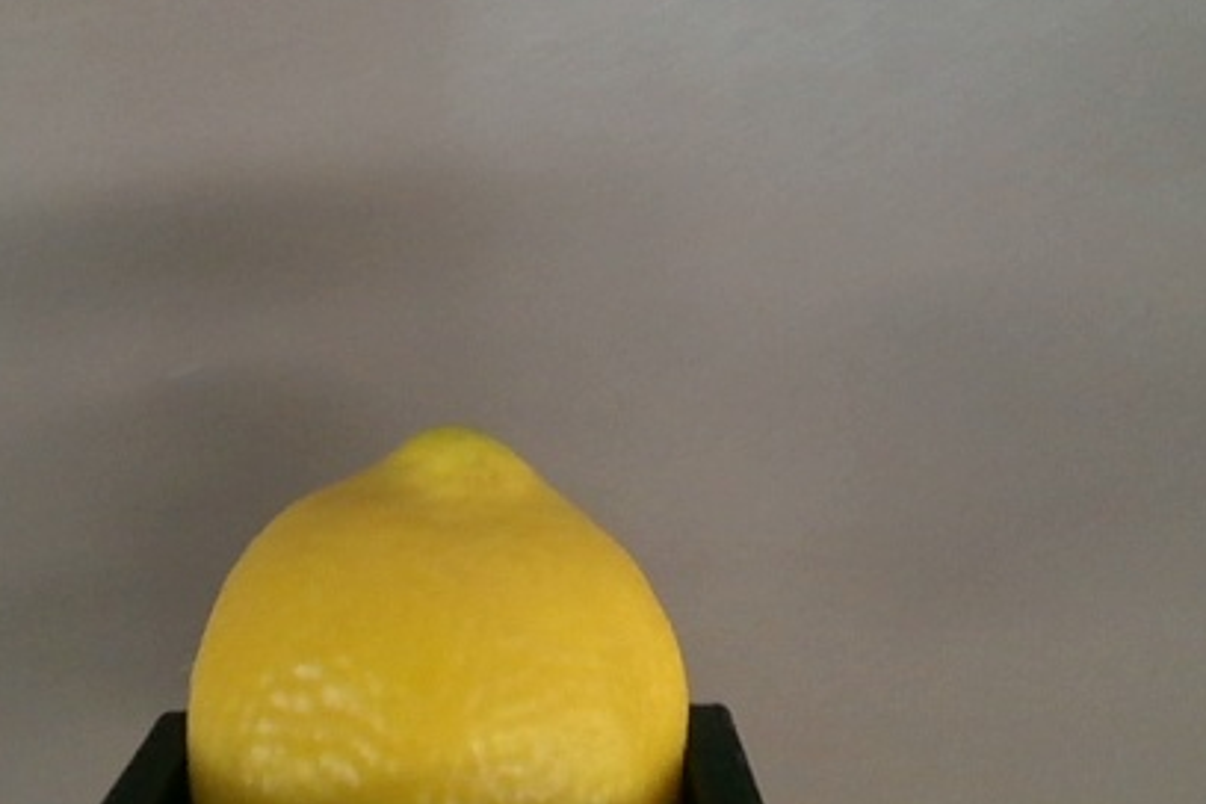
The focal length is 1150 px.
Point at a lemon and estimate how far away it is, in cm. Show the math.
Pixel: (441, 690)
Edge pixels: (190, 736), (684, 736)
Apparent span = 684 - 190 = 494 px
Physical span ≈ 6.3 cm
Depth = focal length · physical span / apparent span = 1150 · 6.3 / 494 = 14.7 cm
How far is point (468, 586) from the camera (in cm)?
14.5
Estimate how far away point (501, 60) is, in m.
0.277
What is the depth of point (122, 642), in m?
0.309
